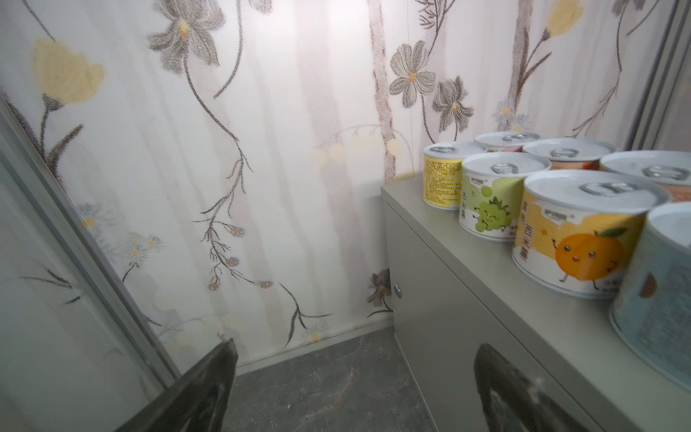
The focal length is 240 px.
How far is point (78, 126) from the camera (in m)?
0.349
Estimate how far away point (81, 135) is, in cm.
35.3
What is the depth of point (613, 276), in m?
0.154
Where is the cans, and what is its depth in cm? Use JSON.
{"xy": [576, 239], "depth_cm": 15.4}
